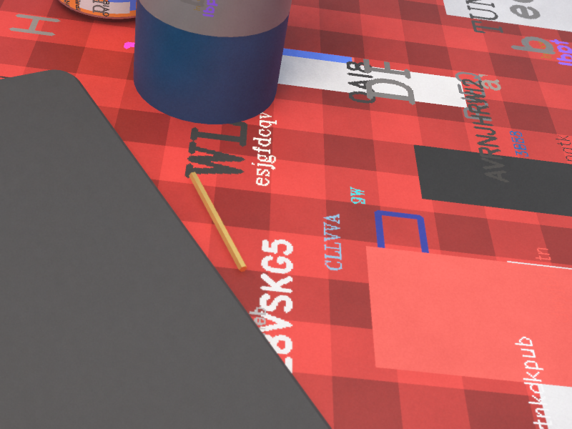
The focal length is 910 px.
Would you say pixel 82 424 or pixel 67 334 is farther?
pixel 67 334

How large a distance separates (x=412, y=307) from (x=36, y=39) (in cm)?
20.1

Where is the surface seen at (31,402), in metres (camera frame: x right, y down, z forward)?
(-0.067, 0.049, 0.239)

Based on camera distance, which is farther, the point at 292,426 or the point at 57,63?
the point at 57,63

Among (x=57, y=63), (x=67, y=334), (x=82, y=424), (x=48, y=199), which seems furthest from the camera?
(x=57, y=63)

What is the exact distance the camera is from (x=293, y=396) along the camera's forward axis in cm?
25.2

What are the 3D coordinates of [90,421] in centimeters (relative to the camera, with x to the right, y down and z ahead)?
(-5.1, 5.4, 23.7)

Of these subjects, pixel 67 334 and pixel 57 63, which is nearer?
pixel 67 334

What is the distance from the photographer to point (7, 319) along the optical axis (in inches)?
10.16

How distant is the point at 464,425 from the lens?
269 millimetres

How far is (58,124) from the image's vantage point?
0.327 metres

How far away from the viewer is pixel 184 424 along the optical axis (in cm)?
24.1

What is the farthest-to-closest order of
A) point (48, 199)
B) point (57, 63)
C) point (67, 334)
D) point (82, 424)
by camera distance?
point (57, 63), point (48, 199), point (67, 334), point (82, 424)

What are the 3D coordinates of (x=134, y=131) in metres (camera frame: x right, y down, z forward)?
(-0.058, -0.032, 0.350)

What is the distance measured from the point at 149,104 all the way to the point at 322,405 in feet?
0.507

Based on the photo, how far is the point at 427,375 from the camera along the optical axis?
0.281 meters

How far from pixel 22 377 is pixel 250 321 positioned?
6.7cm

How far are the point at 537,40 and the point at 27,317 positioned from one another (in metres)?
0.299

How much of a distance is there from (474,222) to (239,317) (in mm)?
112

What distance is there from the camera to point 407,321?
29.7 centimetres

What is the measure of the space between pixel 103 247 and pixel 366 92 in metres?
0.156

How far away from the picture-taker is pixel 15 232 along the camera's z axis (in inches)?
11.18

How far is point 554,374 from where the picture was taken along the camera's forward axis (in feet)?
0.947
